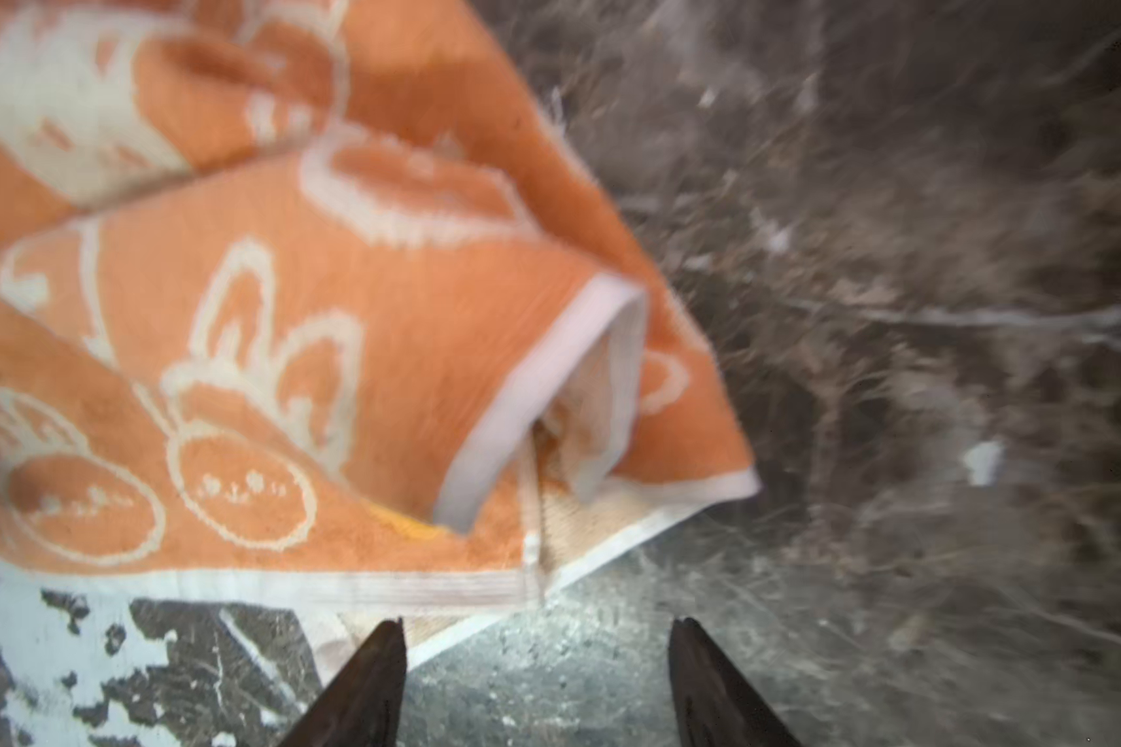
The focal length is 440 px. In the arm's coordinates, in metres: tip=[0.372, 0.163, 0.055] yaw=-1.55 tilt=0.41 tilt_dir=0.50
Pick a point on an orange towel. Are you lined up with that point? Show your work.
Orange towel: at (330, 358)
Where the gripper would land: (558, 550)
Gap right in the picture ≈ -0.025 m
Gap up in the picture ≈ 0.059 m
Picture right, in the arm's axes = (cos(yaw), sin(yaw)) = (cos(-1.55), sin(-1.55)) = (0.021, -1.000)
Picture up, in the arm's axes = (-sin(yaw), cos(yaw)) = (1.000, 0.021)
Move = gap right × picture right + gap up × picture up = -0.025 × (0.021, -1.000) + 0.059 × (1.000, 0.021) = (0.058, 0.026) m
New position = tip + move = (0.372, 0.163) + (0.058, 0.026) = (0.430, 0.189) m
Distance to move = √(0.058² + 0.026²) = 0.064 m
Lined up (within 0.02 m)? 0.064 ≥ 0.02, so no
